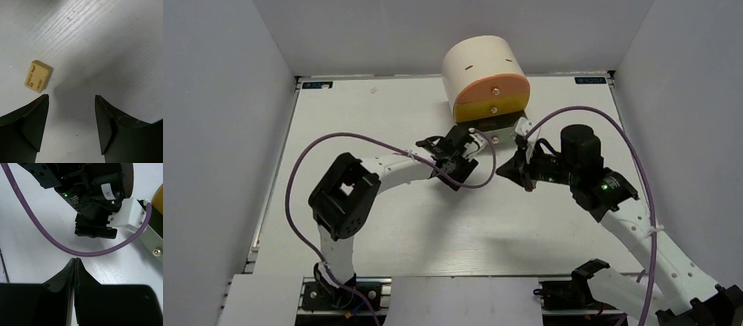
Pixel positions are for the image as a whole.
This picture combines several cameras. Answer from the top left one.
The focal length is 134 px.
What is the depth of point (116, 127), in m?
0.07
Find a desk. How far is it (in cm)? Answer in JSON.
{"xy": [122, 40], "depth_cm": 13.6}
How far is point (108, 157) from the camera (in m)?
0.09
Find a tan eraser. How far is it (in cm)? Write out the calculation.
Position in the image: (38, 76)
Edge pixels: (32, 89), (43, 63)
Size in the image = √((43 − 32)² + (89 − 63)²) = 28 px
True size ≈ 3.4 cm
Distance = focal length × true size / size in the image = 134 × 3.4 / 28 = 16.3 cm
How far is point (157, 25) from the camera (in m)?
0.13
